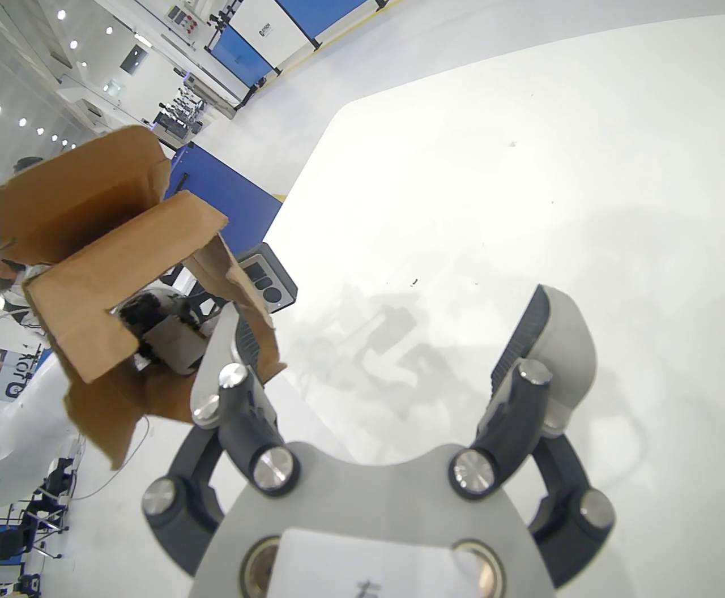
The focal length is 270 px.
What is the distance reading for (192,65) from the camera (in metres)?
4.100

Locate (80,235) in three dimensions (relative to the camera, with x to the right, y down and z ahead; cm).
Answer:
(-13.7, -2.6, 11.7)

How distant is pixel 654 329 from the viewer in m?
0.192

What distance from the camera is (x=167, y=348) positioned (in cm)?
15.1

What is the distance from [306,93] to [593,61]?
359.4cm

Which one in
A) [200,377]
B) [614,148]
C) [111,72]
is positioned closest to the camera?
[200,377]

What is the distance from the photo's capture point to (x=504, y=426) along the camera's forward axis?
6.3cm

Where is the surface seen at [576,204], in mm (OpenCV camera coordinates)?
(196, -83, 258)

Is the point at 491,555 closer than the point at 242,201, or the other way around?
the point at 491,555

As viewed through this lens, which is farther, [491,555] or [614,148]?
[614,148]

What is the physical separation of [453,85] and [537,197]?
0.978ft

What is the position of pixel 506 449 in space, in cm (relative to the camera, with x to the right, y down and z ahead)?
(3.0, 3.5, 6.0)

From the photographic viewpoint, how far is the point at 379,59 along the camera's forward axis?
2.311 meters

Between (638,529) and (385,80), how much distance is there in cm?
260.5

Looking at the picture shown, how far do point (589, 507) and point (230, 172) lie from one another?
1486 mm

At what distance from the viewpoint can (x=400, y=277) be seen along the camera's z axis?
351mm

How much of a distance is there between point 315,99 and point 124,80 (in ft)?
14.024

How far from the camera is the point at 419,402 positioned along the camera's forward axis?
0.274m

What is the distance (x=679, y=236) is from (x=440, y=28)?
102.11 inches

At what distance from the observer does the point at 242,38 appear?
3.802 metres

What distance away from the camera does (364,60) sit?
249.8 centimetres

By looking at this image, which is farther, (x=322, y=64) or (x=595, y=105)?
(x=322, y=64)

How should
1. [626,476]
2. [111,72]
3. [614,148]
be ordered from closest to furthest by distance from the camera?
[626,476]
[614,148]
[111,72]
